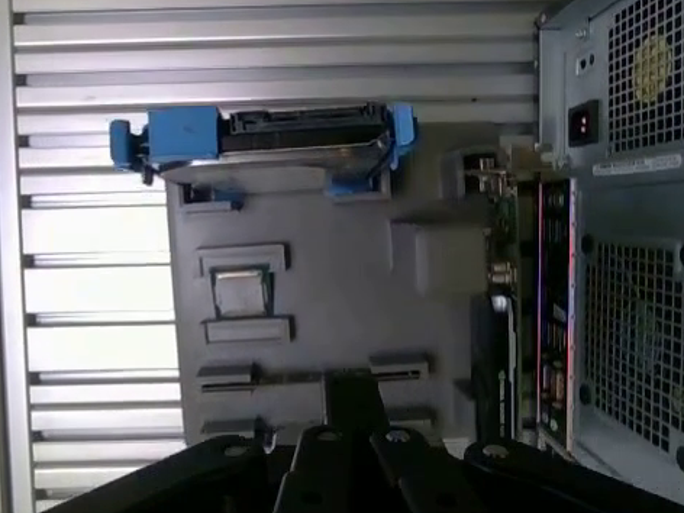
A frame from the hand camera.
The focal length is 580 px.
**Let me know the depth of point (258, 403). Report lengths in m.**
0.372 meters

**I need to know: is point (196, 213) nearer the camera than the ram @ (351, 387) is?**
No

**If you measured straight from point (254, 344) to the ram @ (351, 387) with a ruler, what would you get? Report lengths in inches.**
8.7 inches

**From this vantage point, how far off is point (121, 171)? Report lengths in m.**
0.366 meters

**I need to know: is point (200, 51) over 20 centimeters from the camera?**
Yes

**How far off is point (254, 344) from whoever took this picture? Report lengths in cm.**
36.8 centimeters

